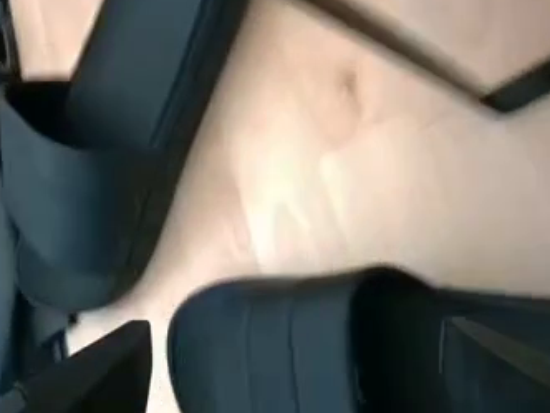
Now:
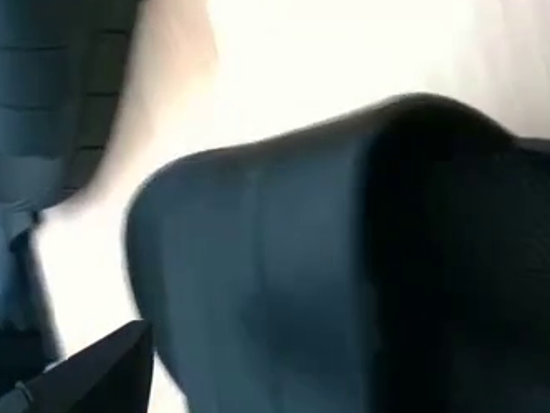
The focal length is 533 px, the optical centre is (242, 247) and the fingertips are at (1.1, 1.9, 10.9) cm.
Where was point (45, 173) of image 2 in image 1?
[97, 287]
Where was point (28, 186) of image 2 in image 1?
[79, 295]
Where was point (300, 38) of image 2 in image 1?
[299, 206]
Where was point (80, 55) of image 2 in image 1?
[139, 208]
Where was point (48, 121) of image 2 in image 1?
[107, 251]
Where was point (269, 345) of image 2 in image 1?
out of view
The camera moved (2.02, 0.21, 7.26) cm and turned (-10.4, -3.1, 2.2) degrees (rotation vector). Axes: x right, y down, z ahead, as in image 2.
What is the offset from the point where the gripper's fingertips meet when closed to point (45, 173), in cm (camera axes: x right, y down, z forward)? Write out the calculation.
Match in image 1: (97, 287)
Lens distortion: small
With the camera's turn undone = (97, 287) rotated by (10.4, 3.1, -2.2) degrees = (127, 195)
Shift in x = 127 − 45 = 82 px
Pixels from centre = 127 − 242 = -115 px
Depth = (focal length × move right − pixels from centre × move ahead) / shift = (533 × 2.02 − (-115) × 7.26) / 82 = (1076.66 − (-834.9)) / 82 = 1911.56 / 82 = 23.3 cm
Right of the camera = (x − centre x) × depth / focal length = (45 − 242) × 23.3 / 533 = -8.6 cm
Down from the camera = (y − centre y) × depth / focal length = (173 − 247) × 23.3 / 533 = -3.2 cm
Offset = (right, down, depth) − fingertips = (-8.6, -3.2, 23.3) − (1.1, 1.9, 10.9) = (-9.7, -5.1, 12.4) cm
Between the fingers? no
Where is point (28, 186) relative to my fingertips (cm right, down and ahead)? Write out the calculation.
Match in image 1: (79, 295)
Lens distortion: small
With the camera's turn undone = (79, 295) rotated by (10.4, 3.1, -2.2) degrees = (110, 204)
Shift in x = 110 − 28 = 82 px
Pixels from centre = 110 − 242 = -132 px
Depth = (focal length × move right − pixels from centre × move ahead) / shift = (533 × 2.02 − (-132) × 7.26) / 82 = (1076.66 − (-958.32)) / 82 = 2034.98 / 82 = 24.8 cm
Right of the camera = (x − centre x) × depth / focal length = (28 − 242) × 24.8 / 533 = -10.0 cm
Down from the camera = (y − centre y) × depth / focal length = (186 − 247) × 24.8 / 533 = -2.8 cm
Offset = (right, down, depth) − fingertips = (-10.0, -2.8, 24.8) − (1.1, 1.9, 10.9) = (-11.1, -4.7, 13.9) cm
Between the fingers? no
